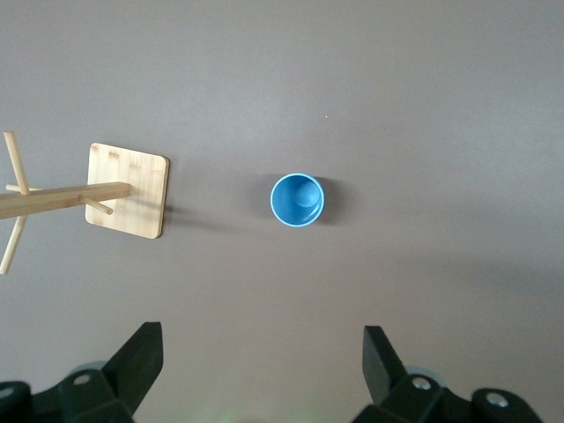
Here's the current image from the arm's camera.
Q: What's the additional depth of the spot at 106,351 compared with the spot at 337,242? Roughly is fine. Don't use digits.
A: five inches
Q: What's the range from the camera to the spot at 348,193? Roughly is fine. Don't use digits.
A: twenty-three inches
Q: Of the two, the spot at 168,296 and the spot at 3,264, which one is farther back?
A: the spot at 168,296
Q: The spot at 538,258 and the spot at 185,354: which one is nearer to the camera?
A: the spot at 538,258
